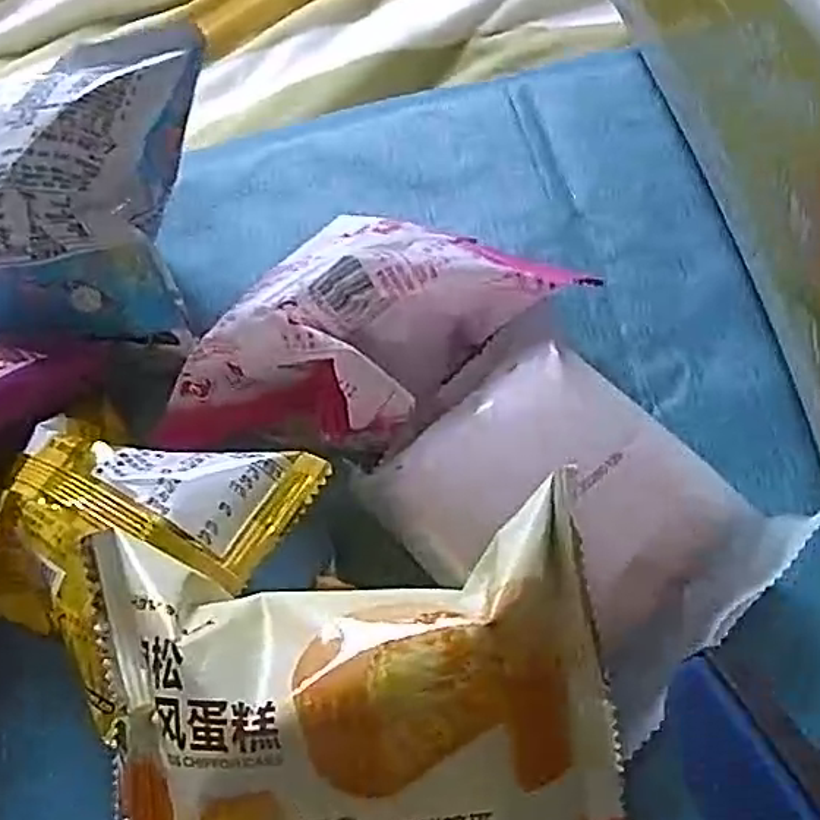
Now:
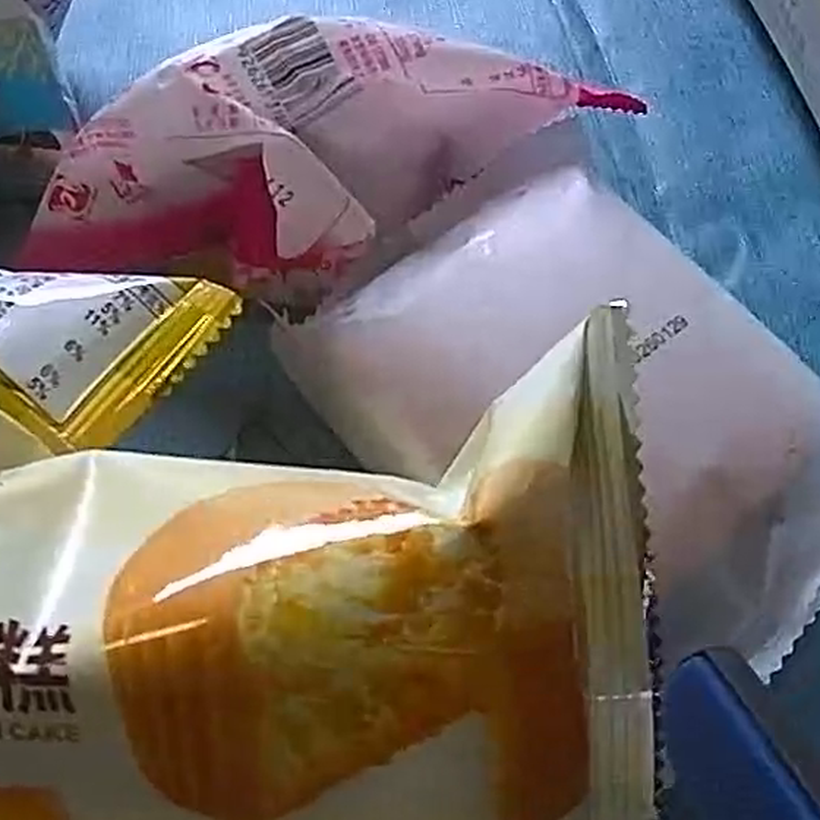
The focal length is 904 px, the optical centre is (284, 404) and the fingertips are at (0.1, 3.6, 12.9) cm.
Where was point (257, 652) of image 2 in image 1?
[377, 702]
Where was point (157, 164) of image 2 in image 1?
[258, 366]
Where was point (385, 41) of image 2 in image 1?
[409, 268]
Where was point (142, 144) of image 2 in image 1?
[246, 354]
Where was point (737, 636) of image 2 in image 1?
[667, 658]
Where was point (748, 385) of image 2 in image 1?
[666, 494]
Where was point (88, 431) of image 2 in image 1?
[241, 560]
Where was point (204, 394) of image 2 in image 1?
[308, 521]
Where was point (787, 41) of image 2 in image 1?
[719, 190]
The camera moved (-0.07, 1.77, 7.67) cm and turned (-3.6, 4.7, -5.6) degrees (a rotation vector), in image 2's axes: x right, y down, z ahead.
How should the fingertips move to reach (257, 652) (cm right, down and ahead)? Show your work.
Match in image 1: (377, 702)
Lens distortion: too large to triangulate
Depth by eye ≈ 9.1 cm
Right of the camera = (x - centre x) × depth / focal length = (257 - 284) × 9.1 / 904 = -0.3 cm
Down from the camera = (y - centre y) × depth / focal length = (652 - 404) × 9.1 / 904 = 2.5 cm
From the fingertips = (right, down, depth) - fingertips = (-0.3, 2.5, 9.1) - (0.1, 3.6, 12.9) = (-0.4, -1.1, -3.8) cm
If I closed now, would that point be between the fingertips? no
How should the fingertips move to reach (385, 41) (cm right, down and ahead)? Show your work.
Match in image 1: (409, 268)
Lens distortion: too large to triangulate
Depth by eye ≈ 15.5 cm
Right of the camera ≈ 1.9 cm
Down from the camera ≈ -6.6 cm
From the fingertips = (right, down, depth) - fingertips = (1.9, -6.6, 15.5) - (0.1, 3.6, 12.9) = (1.8, -10.2, 2.6) cm
If I closed now, would that point be between the fingertips? no
